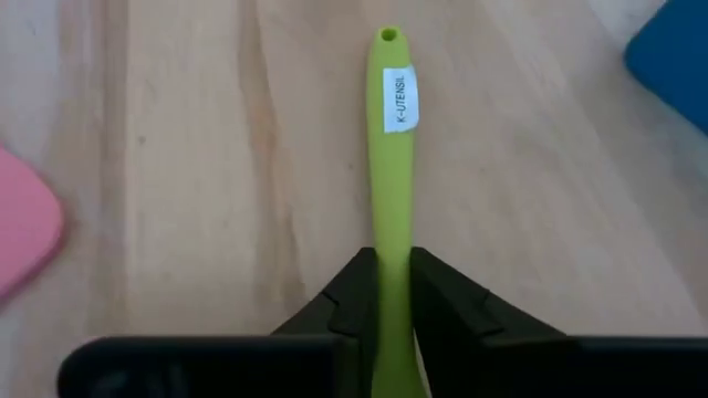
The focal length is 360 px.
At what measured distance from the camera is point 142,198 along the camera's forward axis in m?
0.098

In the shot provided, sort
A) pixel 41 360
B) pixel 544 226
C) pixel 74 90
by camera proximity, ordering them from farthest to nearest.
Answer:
1. pixel 544 226
2. pixel 74 90
3. pixel 41 360

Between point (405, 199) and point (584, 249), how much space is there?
0.078m

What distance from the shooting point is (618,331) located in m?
0.124

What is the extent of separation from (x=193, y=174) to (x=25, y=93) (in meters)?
0.052

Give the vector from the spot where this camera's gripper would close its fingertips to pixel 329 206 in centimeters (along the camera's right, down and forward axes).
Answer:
(-1.9, -1.7, 0.1)

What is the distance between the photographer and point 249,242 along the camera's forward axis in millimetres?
100

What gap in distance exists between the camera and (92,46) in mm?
113

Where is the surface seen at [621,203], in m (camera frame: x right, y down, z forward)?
(0.111, 0.001, 0.149)

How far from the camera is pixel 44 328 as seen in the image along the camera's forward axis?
0.083m

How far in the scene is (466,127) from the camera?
14.0cm

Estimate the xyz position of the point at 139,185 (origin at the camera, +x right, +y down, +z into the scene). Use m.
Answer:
(-0.060, -0.004, 0.099)

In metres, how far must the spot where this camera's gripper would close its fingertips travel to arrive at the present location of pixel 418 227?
0.016

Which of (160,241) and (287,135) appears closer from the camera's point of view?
(160,241)

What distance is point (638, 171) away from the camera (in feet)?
0.521

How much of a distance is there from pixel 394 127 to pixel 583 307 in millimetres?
91

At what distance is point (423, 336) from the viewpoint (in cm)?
8.9

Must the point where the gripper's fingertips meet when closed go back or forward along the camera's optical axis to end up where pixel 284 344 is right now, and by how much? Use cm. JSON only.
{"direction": "back", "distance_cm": 7.4}

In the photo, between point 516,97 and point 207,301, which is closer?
point 207,301

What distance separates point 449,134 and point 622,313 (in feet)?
0.293

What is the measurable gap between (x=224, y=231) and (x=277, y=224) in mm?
15

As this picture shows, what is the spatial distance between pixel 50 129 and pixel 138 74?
3.0cm

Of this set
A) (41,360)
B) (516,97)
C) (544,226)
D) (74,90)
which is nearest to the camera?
(41,360)

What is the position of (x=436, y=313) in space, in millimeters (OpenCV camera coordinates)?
(17, 24, 78)

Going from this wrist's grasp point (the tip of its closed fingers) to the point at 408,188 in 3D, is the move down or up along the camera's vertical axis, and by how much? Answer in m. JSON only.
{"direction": "up", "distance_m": 0.022}

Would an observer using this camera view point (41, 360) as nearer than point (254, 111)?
Yes

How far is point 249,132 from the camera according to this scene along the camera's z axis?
11.4 centimetres
